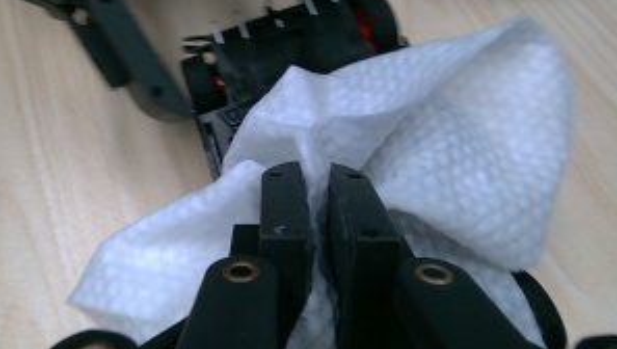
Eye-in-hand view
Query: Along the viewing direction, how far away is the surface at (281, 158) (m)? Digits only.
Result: 0.095
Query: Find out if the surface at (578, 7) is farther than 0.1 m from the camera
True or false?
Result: true
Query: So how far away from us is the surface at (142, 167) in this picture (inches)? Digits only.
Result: 6.1
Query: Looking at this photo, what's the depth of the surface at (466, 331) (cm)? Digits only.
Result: 5.7
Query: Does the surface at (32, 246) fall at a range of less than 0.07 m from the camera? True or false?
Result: false
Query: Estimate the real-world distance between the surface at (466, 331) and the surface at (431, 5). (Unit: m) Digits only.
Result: 0.176
